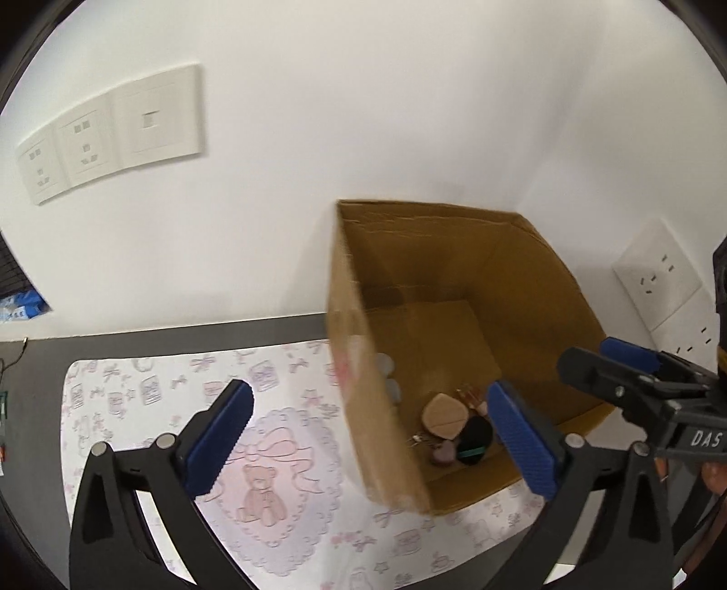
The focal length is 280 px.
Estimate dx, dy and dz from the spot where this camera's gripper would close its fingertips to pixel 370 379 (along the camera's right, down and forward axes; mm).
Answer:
(1, 21, 62)

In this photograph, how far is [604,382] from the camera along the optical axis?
4.91 inches

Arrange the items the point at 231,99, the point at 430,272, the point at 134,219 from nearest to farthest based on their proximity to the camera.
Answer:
the point at 231,99, the point at 134,219, the point at 430,272

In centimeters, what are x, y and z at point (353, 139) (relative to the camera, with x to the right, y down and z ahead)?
(-1.5, -14.5, 22.2)

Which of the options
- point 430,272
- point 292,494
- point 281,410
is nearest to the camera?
point 292,494

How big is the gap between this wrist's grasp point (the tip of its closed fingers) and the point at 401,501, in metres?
0.119

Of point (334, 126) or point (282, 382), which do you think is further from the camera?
point (282, 382)

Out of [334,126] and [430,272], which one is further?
[430,272]

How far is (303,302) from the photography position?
15.91 inches

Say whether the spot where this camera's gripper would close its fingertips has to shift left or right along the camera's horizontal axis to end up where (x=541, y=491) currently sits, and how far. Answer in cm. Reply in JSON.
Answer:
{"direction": "right", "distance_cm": 5.4}

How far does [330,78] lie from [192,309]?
34.5 cm

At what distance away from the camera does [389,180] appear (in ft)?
0.885

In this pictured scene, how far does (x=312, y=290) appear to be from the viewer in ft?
1.276

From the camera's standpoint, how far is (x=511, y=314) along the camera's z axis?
385 mm

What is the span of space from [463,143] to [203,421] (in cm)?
30.7

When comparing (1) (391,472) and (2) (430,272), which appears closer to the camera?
(1) (391,472)

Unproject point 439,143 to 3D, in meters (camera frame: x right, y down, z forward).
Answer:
(0.069, -0.157, 0.243)

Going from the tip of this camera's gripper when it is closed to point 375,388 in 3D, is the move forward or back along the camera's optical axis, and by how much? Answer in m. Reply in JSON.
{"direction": "forward", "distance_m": 0.051}

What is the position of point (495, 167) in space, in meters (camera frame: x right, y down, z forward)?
(0.147, -0.157, 0.279)

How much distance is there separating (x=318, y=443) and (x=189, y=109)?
38.4 cm

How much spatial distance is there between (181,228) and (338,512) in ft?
1.223

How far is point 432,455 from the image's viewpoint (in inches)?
12.63

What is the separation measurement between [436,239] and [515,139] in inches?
6.53

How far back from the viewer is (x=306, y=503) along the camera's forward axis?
27.1cm

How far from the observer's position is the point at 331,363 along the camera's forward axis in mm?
392

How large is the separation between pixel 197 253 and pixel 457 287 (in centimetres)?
38.7

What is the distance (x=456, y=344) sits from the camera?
432 mm
